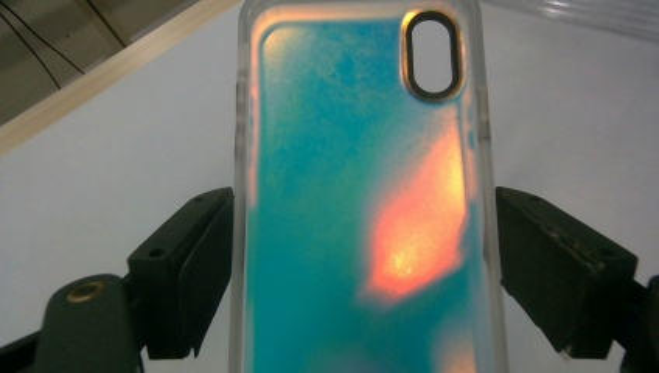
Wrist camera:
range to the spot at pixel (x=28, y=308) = 8 inches.
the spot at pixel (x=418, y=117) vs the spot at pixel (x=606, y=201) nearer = The spot at pixel (x=418, y=117).
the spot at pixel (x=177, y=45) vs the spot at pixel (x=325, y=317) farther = The spot at pixel (x=177, y=45).
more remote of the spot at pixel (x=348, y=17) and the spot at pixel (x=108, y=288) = The spot at pixel (x=348, y=17).
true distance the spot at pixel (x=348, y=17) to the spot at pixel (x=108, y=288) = 3 inches.
